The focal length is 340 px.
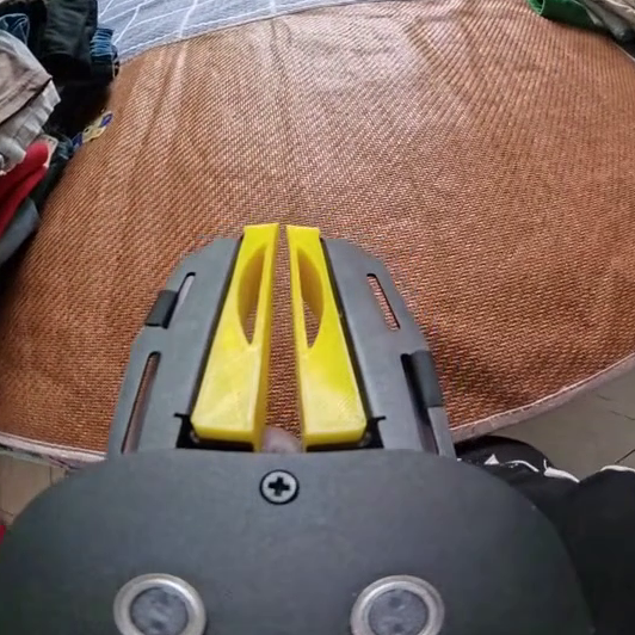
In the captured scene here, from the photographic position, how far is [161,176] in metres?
0.754

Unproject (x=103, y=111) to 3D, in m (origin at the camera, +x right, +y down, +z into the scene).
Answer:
(-0.784, -0.708, 0.895)

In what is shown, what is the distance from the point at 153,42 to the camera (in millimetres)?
1023

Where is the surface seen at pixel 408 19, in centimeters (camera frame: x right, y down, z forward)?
(38.2, -106.9, 89.6)

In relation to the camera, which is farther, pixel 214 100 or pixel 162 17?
pixel 162 17

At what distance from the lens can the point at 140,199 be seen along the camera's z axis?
73.0 cm

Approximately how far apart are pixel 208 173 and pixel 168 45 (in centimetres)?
86.6

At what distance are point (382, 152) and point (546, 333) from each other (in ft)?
1.704

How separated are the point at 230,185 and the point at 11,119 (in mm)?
566

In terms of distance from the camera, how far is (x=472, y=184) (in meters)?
0.644

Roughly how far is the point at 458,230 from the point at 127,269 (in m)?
0.705

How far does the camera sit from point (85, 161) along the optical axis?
806mm

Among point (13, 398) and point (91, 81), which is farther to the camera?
point (91, 81)

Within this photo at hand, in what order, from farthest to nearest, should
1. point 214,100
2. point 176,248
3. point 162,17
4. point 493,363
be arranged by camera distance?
point 162,17
point 214,100
point 176,248
point 493,363

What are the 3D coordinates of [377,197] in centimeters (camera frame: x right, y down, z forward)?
(13.0, -24.5, 66.6)

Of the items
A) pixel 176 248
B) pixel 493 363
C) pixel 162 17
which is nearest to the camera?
pixel 493 363

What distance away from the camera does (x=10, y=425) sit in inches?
22.54

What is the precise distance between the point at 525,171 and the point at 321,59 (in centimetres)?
71.8

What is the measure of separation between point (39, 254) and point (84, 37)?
2.576ft

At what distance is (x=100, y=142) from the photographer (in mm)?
827

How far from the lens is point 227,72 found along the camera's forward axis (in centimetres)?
88.5

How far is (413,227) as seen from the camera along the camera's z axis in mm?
631

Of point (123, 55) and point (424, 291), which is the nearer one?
point (424, 291)
